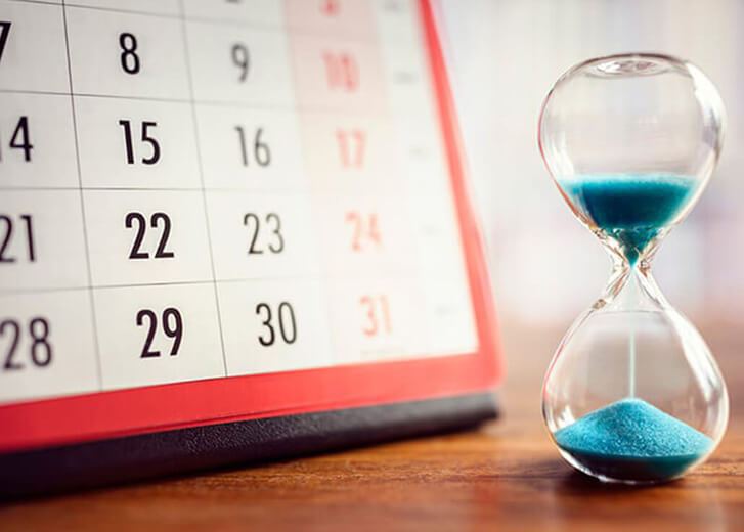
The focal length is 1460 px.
I want to know how far the hourglass located at 631,327 is from the upper glass bulb located at 631,144. Report lengths in centimeters. No need to be exact. Approximately 4 centimeters
Please determine how far apart the surface at 633,170 and the pile of blue sand located at 633,443 are. Report lengths in centimeters. No need to be exact. Approximately 6 centimeters
Distance from camera to the hourglass located at 631,327: does it exceed 10 centimeters? Yes
Is the surface at 633,170 in excess of 10 centimeters from the lens? Yes
For this image, determine the depth of the upper glass bulb located at 631,144. Report lengths in centimeters. No need to be exact. Approximately 31 centimeters
I'm wondering how far the surface at 25,303 is from the surface at 577,91. Report lengths in centimeters. No need to be exact. Approximately 12 centimeters
